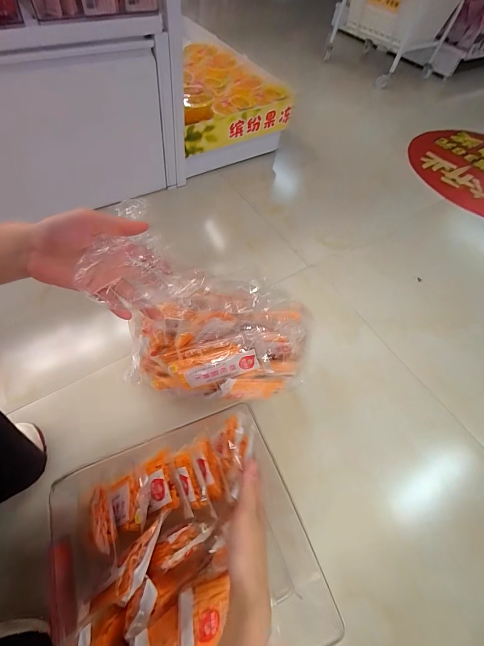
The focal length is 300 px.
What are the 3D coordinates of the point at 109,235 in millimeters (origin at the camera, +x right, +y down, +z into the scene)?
(-129, -86, 269)

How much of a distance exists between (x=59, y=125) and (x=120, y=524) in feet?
2.589

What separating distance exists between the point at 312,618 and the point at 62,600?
317mm

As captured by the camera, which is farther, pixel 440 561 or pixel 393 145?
pixel 393 145

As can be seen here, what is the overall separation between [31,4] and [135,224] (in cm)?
58.4

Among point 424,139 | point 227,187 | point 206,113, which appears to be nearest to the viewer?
point 206,113

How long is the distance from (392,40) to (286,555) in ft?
5.396

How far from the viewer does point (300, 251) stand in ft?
2.524

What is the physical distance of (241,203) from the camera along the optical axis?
2.849 feet

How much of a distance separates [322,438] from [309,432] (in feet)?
0.084

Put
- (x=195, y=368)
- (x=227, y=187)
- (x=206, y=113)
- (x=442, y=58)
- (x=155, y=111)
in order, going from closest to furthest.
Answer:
(x=195, y=368), (x=155, y=111), (x=206, y=113), (x=227, y=187), (x=442, y=58)

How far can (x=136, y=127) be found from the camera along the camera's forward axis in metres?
0.666

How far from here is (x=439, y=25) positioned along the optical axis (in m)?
1.113

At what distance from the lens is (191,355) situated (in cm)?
45.8

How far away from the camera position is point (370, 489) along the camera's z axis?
560 millimetres

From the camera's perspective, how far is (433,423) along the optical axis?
584mm

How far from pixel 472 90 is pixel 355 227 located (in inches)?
55.95

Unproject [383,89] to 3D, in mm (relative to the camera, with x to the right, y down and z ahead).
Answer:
(601, -1014, 1244)

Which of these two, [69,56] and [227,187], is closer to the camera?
[69,56]

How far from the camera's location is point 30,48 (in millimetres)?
448

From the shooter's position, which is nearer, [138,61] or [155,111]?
[138,61]

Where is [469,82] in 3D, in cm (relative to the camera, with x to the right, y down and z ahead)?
(108.9, -117.7, 143.1)

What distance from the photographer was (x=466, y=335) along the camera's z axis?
2.386 feet
